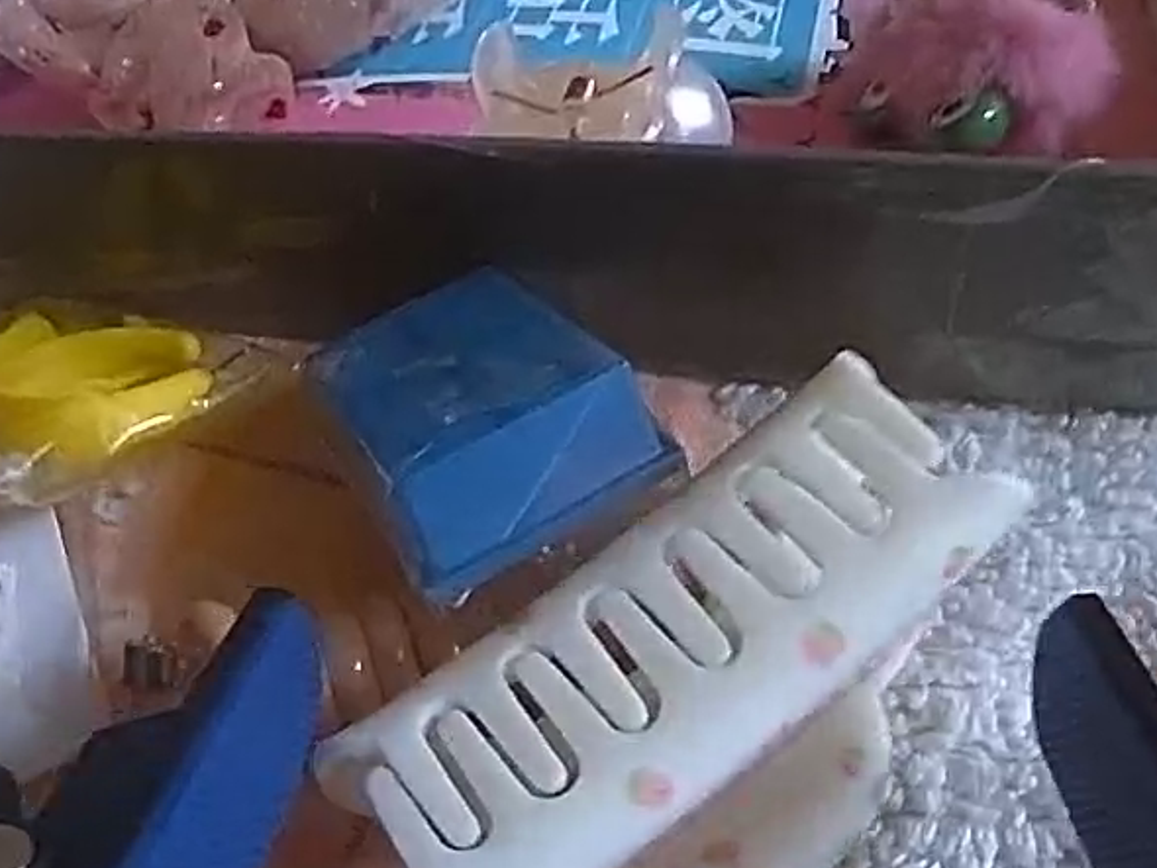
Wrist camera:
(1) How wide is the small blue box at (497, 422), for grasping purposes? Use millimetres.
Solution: ~29 millimeters
